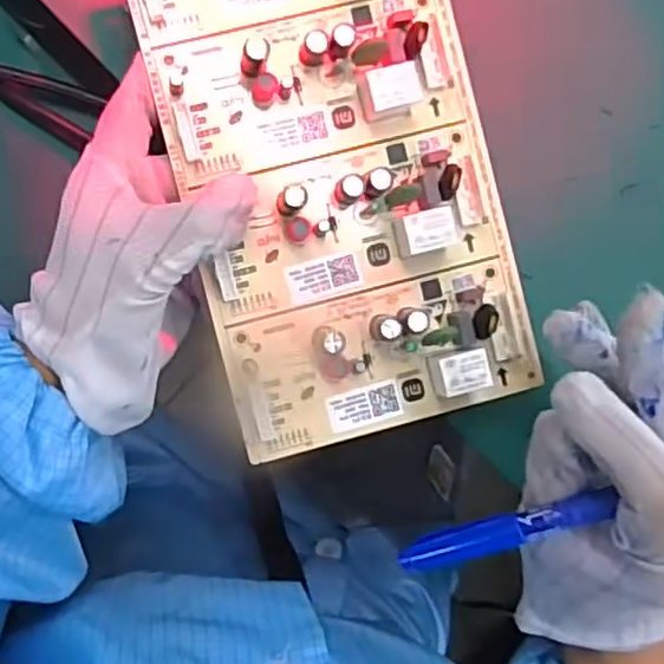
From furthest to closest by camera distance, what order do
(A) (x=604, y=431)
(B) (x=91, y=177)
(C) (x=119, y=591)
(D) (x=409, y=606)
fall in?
(D) (x=409, y=606), (C) (x=119, y=591), (B) (x=91, y=177), (A) (x=604, y=431)

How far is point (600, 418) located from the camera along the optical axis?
226mm

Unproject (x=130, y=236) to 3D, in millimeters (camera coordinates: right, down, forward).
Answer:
(-72, -34, 253)

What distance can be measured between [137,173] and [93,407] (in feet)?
0.30

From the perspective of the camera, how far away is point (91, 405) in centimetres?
26.9

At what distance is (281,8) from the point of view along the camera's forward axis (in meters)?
0.29

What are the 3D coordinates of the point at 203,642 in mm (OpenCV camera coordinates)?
(-49, 118, 272)

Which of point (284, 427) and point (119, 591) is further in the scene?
point (119, 591)

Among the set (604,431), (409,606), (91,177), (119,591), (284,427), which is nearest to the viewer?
(604,431)

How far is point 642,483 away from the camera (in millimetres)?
225

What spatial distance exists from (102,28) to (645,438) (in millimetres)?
266

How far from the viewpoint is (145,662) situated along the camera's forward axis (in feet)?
0.80

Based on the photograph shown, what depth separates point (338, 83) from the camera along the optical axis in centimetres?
29.1

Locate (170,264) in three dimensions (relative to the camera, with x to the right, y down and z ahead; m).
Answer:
(-0.057, -0.024, 0.252)

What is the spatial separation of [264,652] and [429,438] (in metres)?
0.33

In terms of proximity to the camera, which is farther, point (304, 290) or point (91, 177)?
point (304, 290)

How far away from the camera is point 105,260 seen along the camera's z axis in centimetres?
25.3

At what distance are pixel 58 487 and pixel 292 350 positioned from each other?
10.4cm

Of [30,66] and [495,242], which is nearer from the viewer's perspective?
[495,242]

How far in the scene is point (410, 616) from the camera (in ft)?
1.78

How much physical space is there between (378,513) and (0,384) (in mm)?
364

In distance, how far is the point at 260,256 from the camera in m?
0.29

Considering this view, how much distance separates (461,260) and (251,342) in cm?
9.1
